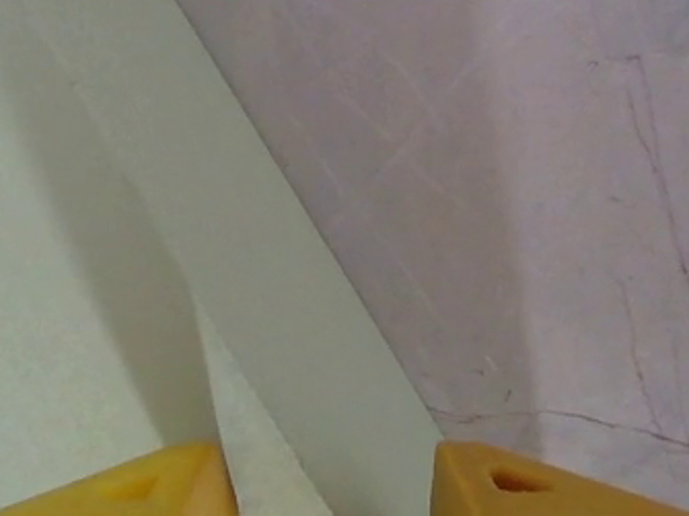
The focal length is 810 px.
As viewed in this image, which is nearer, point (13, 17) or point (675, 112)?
point (13, 17)

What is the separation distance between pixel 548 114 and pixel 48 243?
0.068 metres

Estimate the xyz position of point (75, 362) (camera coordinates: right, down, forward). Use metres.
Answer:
(-0.032, 0.012, 0.097)

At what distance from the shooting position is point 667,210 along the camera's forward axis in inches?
4.38

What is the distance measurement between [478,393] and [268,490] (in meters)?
0.045

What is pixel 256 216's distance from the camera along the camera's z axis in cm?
11.1

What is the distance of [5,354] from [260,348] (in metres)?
0.032

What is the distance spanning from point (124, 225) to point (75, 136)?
1.1 centimetres

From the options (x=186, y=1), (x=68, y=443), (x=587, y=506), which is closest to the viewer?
(x=587, y=506)

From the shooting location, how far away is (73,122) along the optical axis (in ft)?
0.292

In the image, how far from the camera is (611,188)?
11.2 cm

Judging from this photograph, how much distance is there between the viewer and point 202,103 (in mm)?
114

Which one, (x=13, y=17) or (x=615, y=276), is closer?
(x=13, y=17)

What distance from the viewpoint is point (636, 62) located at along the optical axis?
0.107 m

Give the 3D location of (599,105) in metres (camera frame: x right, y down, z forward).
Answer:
(0.035, -0.021, 0.110)

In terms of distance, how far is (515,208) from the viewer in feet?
0.384

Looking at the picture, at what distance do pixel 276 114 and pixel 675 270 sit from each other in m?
0.062

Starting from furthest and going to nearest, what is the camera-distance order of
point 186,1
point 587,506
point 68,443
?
point 186,1 → point 68,443 → point 587,506

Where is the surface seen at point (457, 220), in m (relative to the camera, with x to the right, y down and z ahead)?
(0.017, -0.006, 0.120)

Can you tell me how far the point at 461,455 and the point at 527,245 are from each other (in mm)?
41

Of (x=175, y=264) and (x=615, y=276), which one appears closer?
(x=175, y=264)

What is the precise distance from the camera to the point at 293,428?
0.307 feet

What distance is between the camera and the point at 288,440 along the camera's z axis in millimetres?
92
